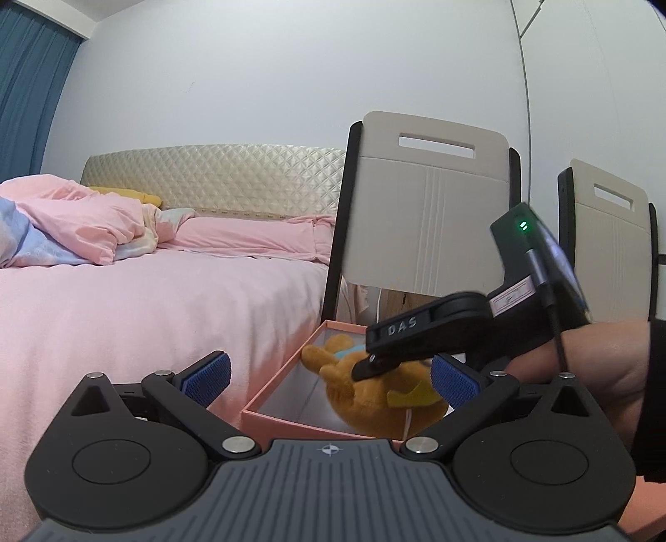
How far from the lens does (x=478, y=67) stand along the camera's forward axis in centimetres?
123.5

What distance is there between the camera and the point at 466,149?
1.696 ft

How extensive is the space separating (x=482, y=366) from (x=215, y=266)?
474mm

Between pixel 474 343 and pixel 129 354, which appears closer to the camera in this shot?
pixel 129 354

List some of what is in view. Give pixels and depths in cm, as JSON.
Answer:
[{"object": "bear", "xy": [374, 400], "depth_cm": 22.7}, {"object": "crumpled pink quilt", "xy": [75, 221], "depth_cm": 43.6}, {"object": "pink box", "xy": [283, 421], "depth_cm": 18.3}]

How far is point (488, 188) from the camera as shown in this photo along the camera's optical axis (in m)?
0.51

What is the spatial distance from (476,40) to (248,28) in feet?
4.38

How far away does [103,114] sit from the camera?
1535mm

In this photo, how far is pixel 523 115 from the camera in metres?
1.23

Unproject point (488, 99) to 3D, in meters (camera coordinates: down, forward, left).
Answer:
(-0.921, 1.249, -0.811)

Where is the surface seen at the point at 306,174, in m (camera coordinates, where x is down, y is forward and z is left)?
(-0.462, 1.323, 0.106)

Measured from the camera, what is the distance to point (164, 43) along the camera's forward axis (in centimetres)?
144.8

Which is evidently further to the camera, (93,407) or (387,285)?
(387,285)

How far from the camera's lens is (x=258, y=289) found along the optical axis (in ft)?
1.31

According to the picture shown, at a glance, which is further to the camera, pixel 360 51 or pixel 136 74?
pixel 136 74

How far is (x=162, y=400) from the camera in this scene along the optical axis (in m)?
0.07

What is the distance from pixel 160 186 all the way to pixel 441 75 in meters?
1.55

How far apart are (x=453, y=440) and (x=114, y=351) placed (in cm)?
18.6
